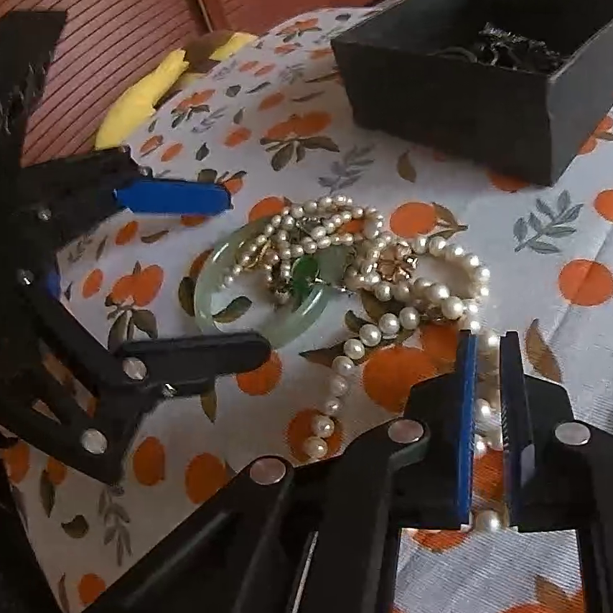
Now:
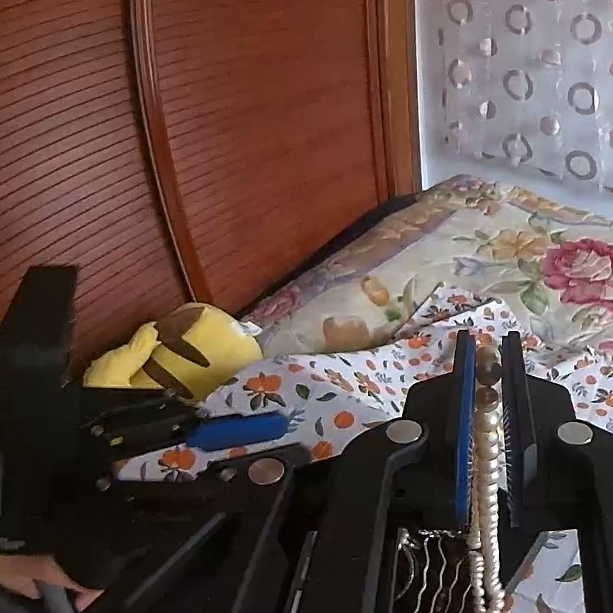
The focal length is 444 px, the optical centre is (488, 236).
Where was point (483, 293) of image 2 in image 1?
hidden
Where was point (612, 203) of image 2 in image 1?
out of view
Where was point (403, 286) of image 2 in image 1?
hidden
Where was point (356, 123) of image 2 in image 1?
out of view
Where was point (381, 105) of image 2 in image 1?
out of view
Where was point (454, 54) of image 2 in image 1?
out of view
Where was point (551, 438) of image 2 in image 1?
on the gripper
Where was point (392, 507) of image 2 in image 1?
on the gripper
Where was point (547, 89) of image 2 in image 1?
out of view
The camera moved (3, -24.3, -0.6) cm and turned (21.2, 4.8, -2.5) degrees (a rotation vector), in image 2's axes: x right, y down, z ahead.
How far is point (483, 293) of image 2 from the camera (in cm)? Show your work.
Match in image 1: hidden, so can't triangulate
Estimated depth ≈ 104.5 cm
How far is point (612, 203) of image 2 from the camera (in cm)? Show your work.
Match in image 1: out of view, so can't triangulate
Estimated depth ≈ 210.0 cm
